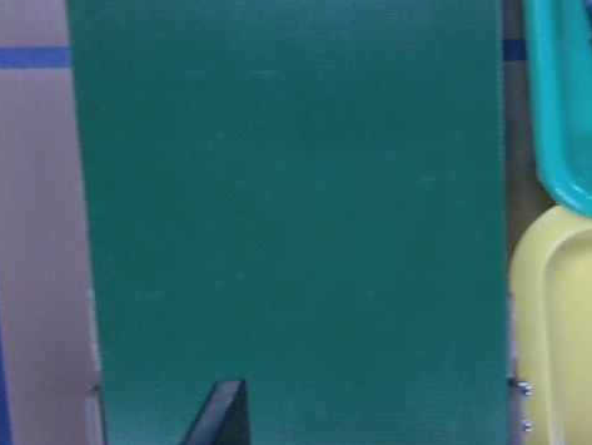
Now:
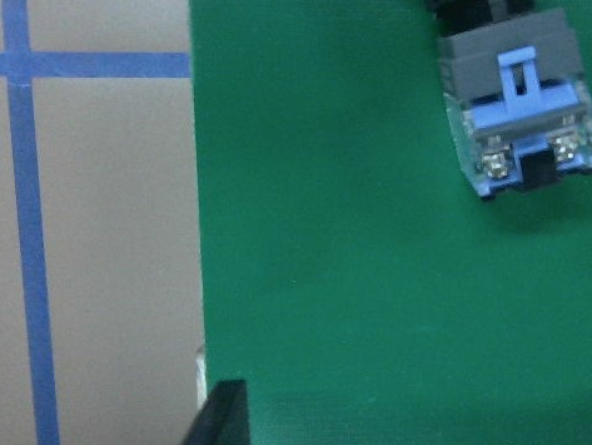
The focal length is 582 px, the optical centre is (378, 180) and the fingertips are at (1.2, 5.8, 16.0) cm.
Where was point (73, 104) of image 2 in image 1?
[8, 91]
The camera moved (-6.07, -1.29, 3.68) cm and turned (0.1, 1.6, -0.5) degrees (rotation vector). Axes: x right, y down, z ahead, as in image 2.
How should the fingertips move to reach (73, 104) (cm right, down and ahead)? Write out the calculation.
Match in image 1: (8, 91)
Lens distortion: small
Corrected for the turn = (8, 91) rotated by (-0.1, -1.6, 0.5) degrees = (-14, 87)
Disparity in x = -14 - 73 = -87 px
Pixels from centre = -14 - 378 = -392 px
Depth = (focal length * move right - pixels from centre * move ahead) / disparity = (582 * (-6.07) - (-392) * 3.68) / (-87) = (-3532.74 - (-1442.56)) / (-87) = -2090.18 / (-87) = 24.0 cm
Right of the camera = (x - centre x) * depth / focal length = (73 - 378) * 24.0 / 582 = -12.6 cm
Down from the camera = (y - centre y) * depth / focal length = (104 - 180) * 24.0 / 582 = -3.1 cm
Offset = (right, down, depth) - fingertips = (-12.6, -3.1, 24.0) - (1.2, 5.8, 16.0) = (-13.8, -8.9, 8.0) cm
If I closed now, would that point be between the fingertips? no
